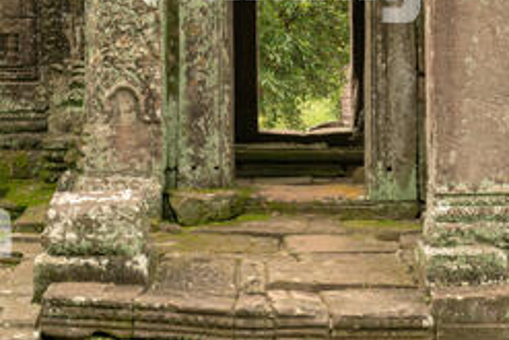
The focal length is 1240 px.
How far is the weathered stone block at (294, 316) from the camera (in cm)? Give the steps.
Edges: (272, 313), (328, 313)
Physical size ≈ 25.3 cm
Apparent size = 328 - 272 = 56 px
Distance = focal length × physical size / apparent size = 1240 × 25.3 / 56 = 560.2 cm
